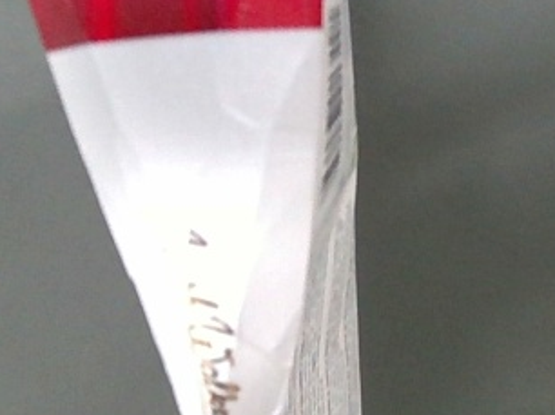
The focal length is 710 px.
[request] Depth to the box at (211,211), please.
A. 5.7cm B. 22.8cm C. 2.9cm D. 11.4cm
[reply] D. 11.4cm
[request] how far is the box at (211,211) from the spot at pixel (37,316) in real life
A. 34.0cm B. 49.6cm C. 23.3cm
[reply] C. 23.3cm
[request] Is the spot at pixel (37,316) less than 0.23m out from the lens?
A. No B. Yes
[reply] A. No
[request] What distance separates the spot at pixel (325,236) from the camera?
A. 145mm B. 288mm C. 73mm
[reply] A. 145mm
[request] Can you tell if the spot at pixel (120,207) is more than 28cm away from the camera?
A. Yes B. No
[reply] B. No
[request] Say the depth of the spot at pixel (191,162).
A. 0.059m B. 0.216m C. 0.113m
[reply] C. 0.113m
